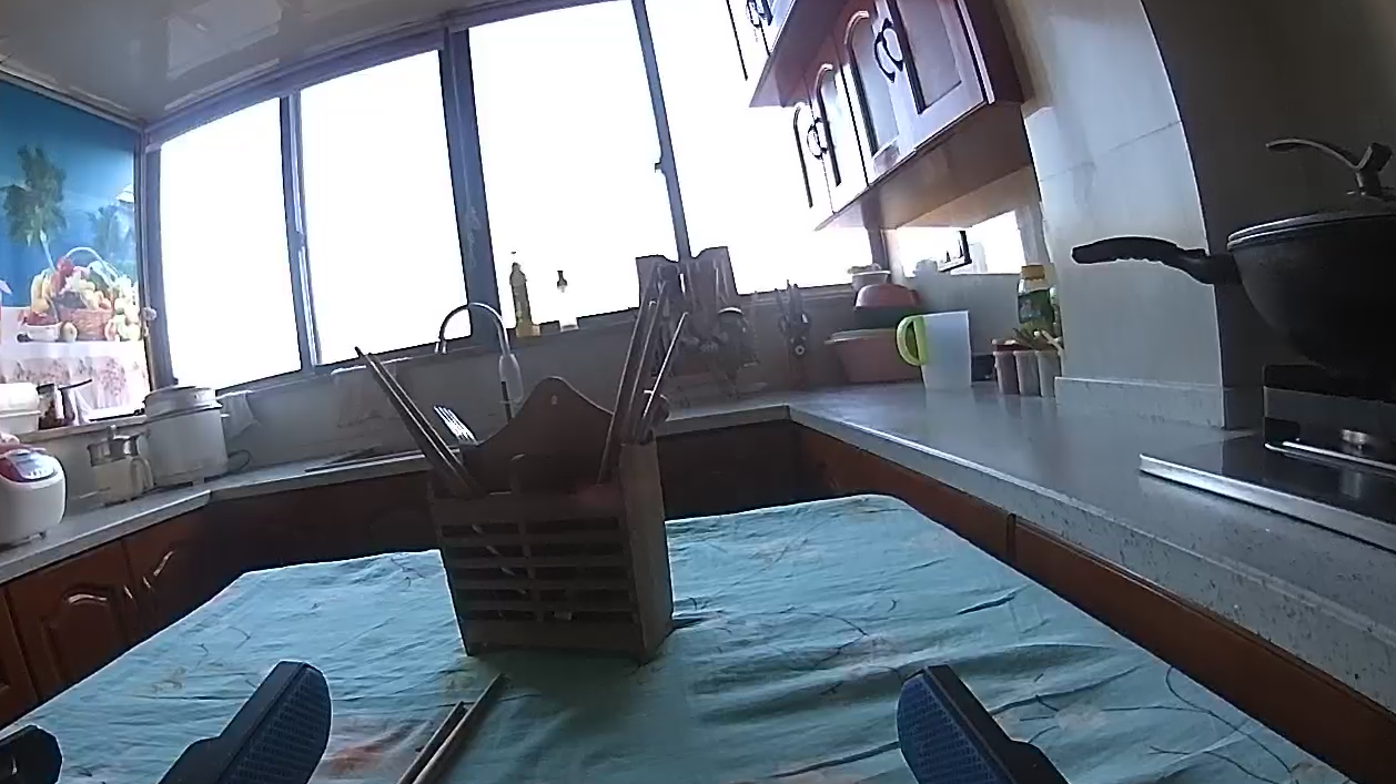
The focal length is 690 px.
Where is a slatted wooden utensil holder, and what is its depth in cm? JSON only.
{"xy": [542, 570], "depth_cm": 44.0}
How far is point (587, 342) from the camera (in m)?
1.960
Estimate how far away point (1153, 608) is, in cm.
30.3
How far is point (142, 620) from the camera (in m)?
1.206
